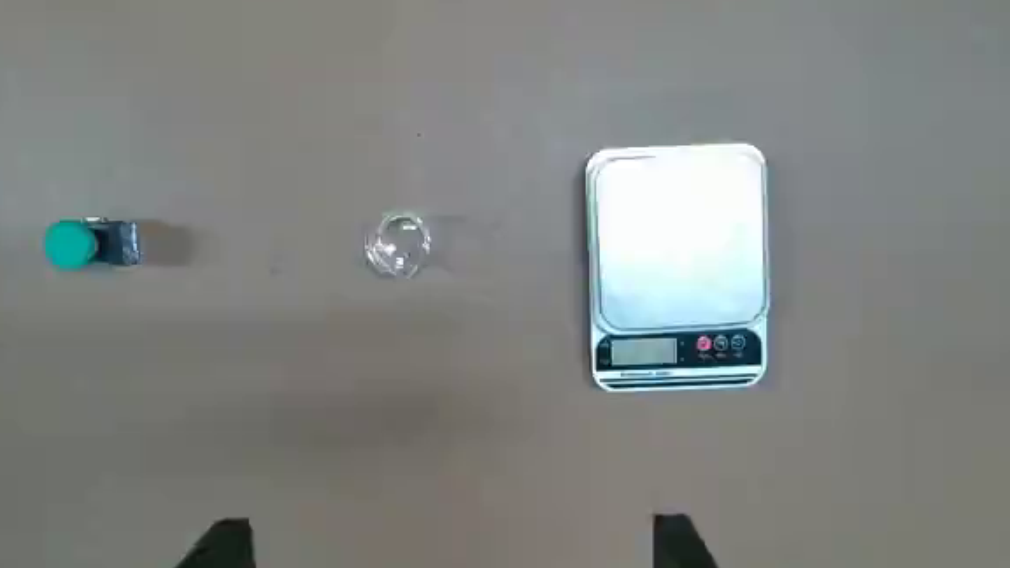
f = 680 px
### Suppose the round green button seen at column 71, row 242 gets the label 'smaller item' and the scale seen at column 675, row 213 gets 'larger item'. Is that labeling mistaken?
no

### If the round green button seen at column 71, row 242 were pushed a little toward the right edge of the frame, would it get farther from the centre?
no

### Scanned at equal distance, which of the round green button seen at column 71, row 242 or the scale seen at column 675, row 213 would fill fewer pixels of a time-of-flight sensor's image?
the round green button

